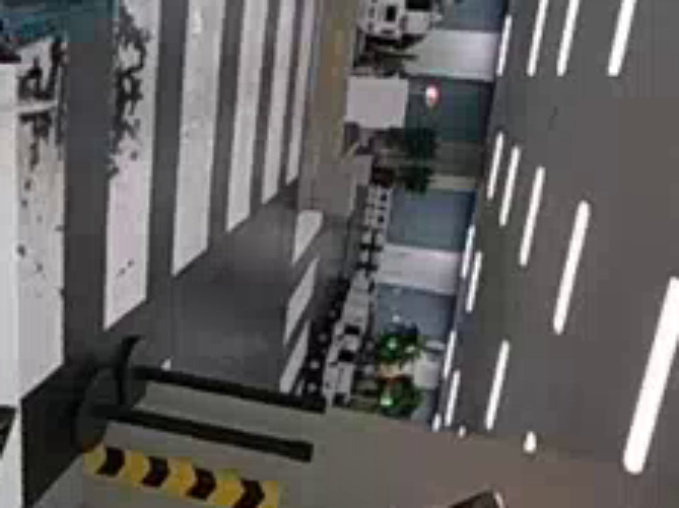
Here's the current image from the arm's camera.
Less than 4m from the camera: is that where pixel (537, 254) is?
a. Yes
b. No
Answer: b.
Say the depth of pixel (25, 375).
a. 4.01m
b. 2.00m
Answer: b.
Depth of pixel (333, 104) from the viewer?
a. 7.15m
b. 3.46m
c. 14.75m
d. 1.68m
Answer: a.
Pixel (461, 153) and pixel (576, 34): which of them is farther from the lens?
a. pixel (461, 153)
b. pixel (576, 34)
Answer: a.
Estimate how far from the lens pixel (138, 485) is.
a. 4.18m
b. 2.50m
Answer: b.
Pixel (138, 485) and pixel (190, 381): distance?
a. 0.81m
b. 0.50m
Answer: b.
